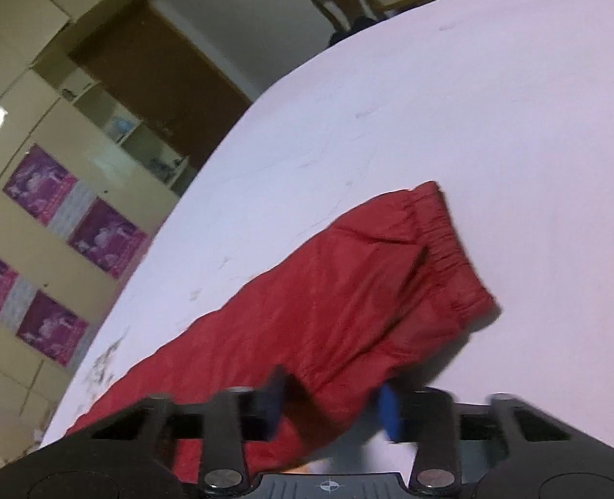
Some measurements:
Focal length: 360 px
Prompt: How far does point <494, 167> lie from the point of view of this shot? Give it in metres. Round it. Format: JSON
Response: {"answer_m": 0.15}

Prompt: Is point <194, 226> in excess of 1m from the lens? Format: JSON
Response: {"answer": false}

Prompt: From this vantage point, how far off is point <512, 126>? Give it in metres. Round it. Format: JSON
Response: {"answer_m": 0.16}

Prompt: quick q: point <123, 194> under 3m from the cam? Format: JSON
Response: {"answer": true}

